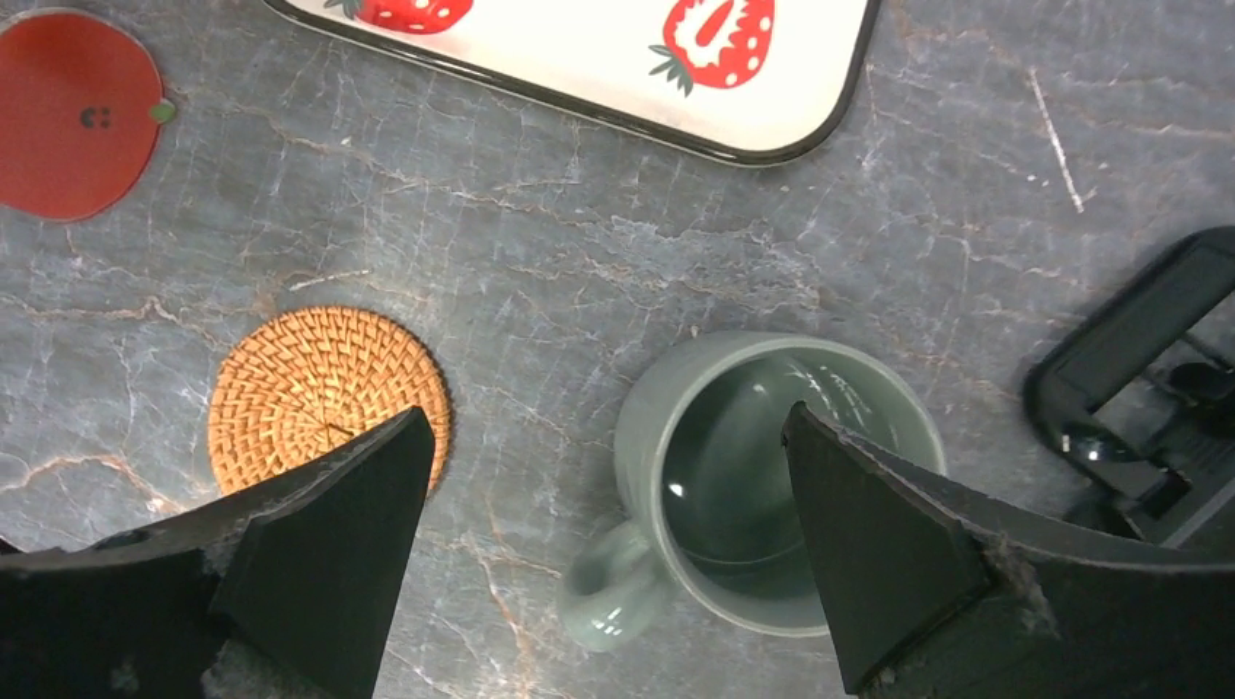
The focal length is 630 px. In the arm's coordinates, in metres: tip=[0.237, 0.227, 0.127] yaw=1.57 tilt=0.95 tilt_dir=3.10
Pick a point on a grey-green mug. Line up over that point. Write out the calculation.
Grey-green mug: at (709, 535)
Going straight down, the gripper lands at: (595, 408)
Gap right in the picture ~ 0.048 m
Gap up in the picture ~ -0.053 m
Picture right, in the arm's axes = (cos(yaw), sin(yaw)) = (cos(1.57), sin(1.57)) = (0.001, 1.000)
Picture up, in the arm's axes = (-sin(yaw), cos(yaw)) = (-1.000, 0.001)
Move = gap right * picture right + gap up * picture up = 0.048 * (0.001, 1.000) + (-0.053) * (-1.000, 0.001) = (0.053, 0.048) m
Target = tip + move = (0.237, 0.227) + (0.053, 0.048) = (0.290, 0.275) m
Length of the move = sqrt(0.053**2 + 0.048**2) = 0.072 m
Already lined up (within 0.02 m)? 0.072 >= 0.02, so no
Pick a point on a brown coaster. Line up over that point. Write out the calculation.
Brown coaster: at (328, 370)
Going straight down, the gripper lands at: (595, 408)
Gap right in the picture ~ -0.110 m
Gap up in the picture ~ 0.016 m
Picture right, in the arm's axes = (cos(yaw), sin(yaw)) = (cos(1.57), sin(1.57)) = (0.001, 1.000)
Picture up, in the arm's axes = (-sin(yaw), cos(yaw)) = (-1.000, 0.001)
Move = gap right * picture right + gap up * picture up = -0.110 * (0.001, 1.000) + 0.016 * (-1.000, 0.001) = (-0.016, -0.110) m
Target = tip + move = (0.237, 0.227) + (-0.016, -0.110) = (0.221, 0.117) m
Length of the move = sqrt((-0.016)**2 + (-0.110)**2) = 0.111 m
Already lined up (within 0.02 m)? 0.111 >= 0.02, so no
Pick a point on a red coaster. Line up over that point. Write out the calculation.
Red coaster: at (83, 112)
Going straight down, the gripper lands at: (595, 408)
Gap right in the picture ~ -0.213 m
Gap up in the picture ~ 0.124 m
Picture right, in the arm's axes = (cos(yaw), sin(yaw)) = (cos(1.57), sin(1.57)) = (0.001, 1.000)
Picture up, in the arm's axes = (-sin(yaw), cos(yaw)) = (-1.000, 0.001)
Move = gap right * picture right + gap up * picture up = -0.213 * (0.001, 1.000) + 0.124 * (-1.000, 0.001) = (-0.124, -0.213) m
Target = tip + move = (0.237, 0.227) + (-0.124, -0.213) = (0.113, 0.014) m
Length of the move = sqrt((-0.124)**2 + (-0.213)**2) = 0.246 m
Already lined up (within 0.02 m)? 0.246 >= 0.02, so no
